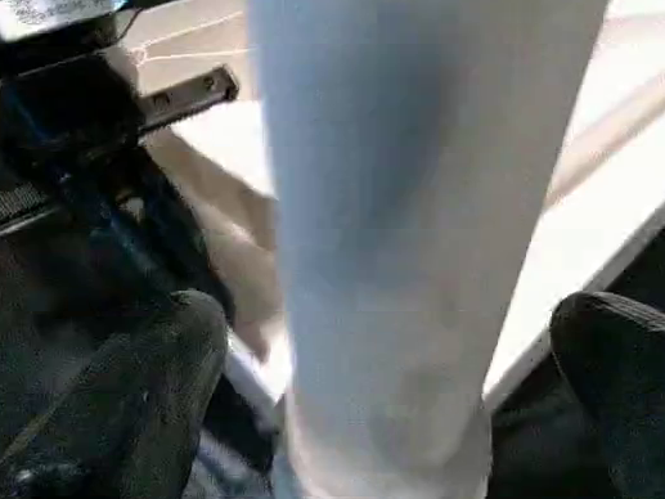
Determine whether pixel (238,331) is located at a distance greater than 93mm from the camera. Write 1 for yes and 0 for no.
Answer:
1
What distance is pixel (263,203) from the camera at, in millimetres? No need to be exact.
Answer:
285mm
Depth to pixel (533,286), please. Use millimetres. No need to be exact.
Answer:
211mm
